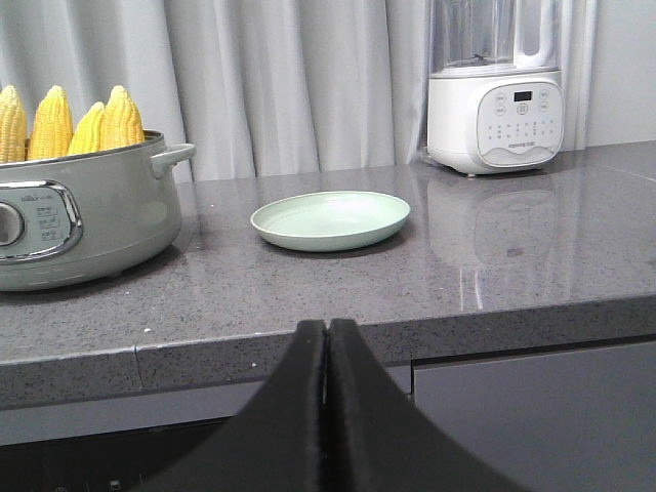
Determine whether the blender @ 494,91 is located at a distance greater than 0.41 meters from the camera.
[a] No [b] Yes
=> [b]
Estimate depth: the spot at pixel 71,96.
[a] 0.954 meters [b] 0.438 meters [c] 4.534 meters [d] 2.080 meters
=> [a]
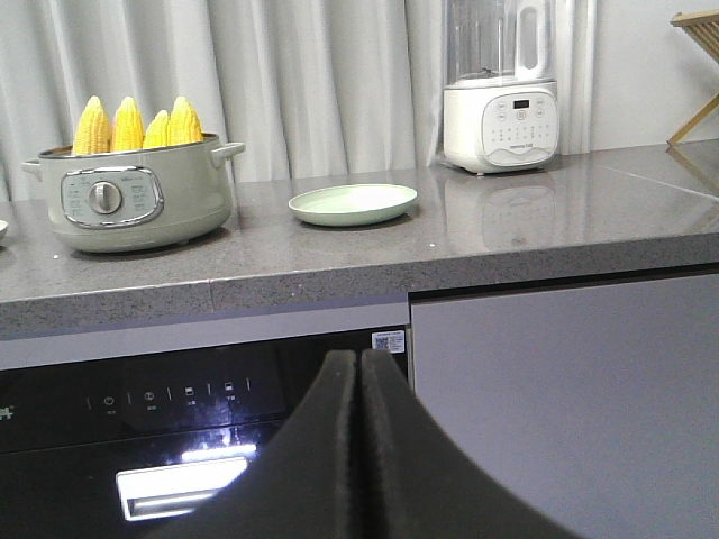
Determine whether the corn @ 135,124 is located at a distance greater than 0.54 meters from the camera.
[a] No [b] Yes
=> [b]
Estimate depth: the spot at pixel 397,444.
[a] 0.192 meters [b] 0.124 meters [c] 0.081 meters [d] 0.052 meters
=> [c]
